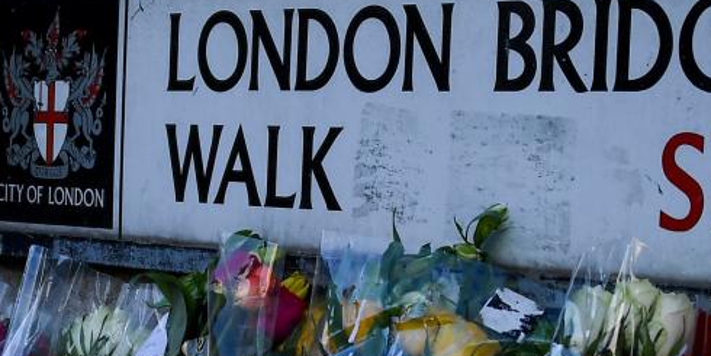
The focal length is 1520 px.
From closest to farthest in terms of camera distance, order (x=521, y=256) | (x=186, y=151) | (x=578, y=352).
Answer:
(x=578, y=352)
(x=521, y=256)
(x=186, y=151)

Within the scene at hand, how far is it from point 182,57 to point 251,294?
30.3 inches

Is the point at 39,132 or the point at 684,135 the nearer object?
the point at 684,135

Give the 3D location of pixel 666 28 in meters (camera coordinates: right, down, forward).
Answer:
(0.52, -0.25, 2.55)

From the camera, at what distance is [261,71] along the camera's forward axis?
309 cm

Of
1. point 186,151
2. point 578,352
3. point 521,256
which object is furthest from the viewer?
point 186,151

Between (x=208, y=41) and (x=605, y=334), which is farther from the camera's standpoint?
(x=208, y=41)

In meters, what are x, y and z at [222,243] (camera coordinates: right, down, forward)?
(-0.24, 0.12, 2.80)

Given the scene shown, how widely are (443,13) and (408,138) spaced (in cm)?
24

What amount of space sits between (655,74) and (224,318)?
0.84 meters

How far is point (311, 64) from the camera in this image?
3002 millimetres

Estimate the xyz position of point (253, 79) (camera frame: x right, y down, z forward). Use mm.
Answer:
(-208, -201, 3098)

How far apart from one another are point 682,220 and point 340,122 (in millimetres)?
734

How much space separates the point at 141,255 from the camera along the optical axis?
3271 mm

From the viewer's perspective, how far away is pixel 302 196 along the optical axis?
9.91ft

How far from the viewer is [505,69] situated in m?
2.73

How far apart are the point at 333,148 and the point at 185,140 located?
1.31ft

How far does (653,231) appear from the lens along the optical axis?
257cm

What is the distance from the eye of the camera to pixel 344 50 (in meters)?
2.94

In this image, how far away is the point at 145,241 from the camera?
3.27 m

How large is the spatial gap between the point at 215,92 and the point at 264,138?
0.17 metres

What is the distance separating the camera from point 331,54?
2964 mm

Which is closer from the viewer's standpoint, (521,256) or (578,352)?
(578,352)
